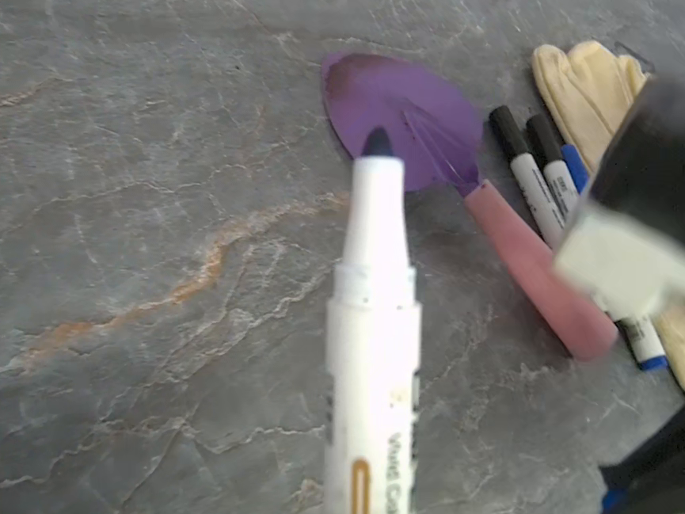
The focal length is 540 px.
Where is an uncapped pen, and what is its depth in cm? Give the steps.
Location: (373, 333)
Endpoints: (329, 441), (413, 443)
Span in pixels = sqrt((413 - 329)^2 + (443 - 441)^2) = 84 px
True span ≈ 1.2 cm
Depth = focal length * true span / span in pixels = 540 * 1.2 / 84 = 7.7 cm
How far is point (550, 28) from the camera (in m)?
0.411
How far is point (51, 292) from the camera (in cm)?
20.5
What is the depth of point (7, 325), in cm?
19.5
